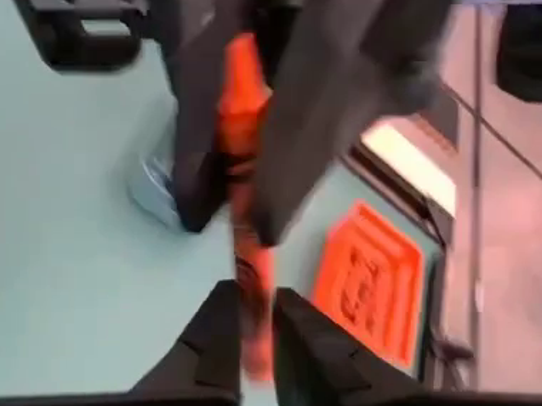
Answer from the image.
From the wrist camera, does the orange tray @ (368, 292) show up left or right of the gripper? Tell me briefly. My answer: right.
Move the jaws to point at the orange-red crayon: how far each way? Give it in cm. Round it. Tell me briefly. That's 0 cm to the left and 5 cm up.
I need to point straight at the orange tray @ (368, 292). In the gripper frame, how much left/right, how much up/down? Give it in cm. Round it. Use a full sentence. Move the gripper 16 cm to the right and 19 cm down.
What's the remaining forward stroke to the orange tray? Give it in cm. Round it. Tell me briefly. 35 cm ahead.
